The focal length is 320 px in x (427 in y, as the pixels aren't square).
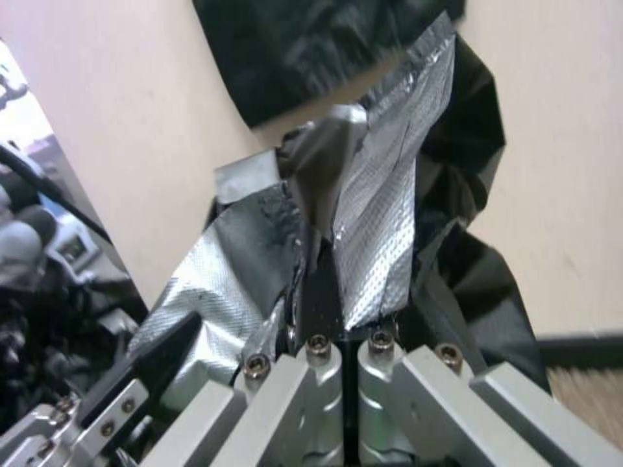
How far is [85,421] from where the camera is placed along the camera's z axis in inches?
5.58

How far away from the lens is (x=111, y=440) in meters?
0.146

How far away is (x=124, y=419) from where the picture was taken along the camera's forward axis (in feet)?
0.496

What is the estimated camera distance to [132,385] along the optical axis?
15.7 cm

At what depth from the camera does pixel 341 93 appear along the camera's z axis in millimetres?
416

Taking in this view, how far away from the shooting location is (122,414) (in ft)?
0.495
